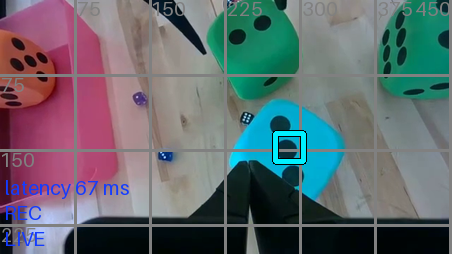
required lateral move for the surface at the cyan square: right
